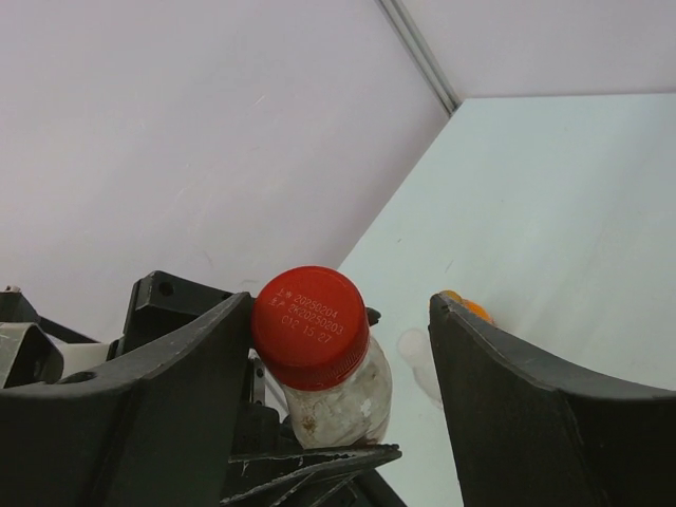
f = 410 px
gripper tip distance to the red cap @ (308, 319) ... 18 mm
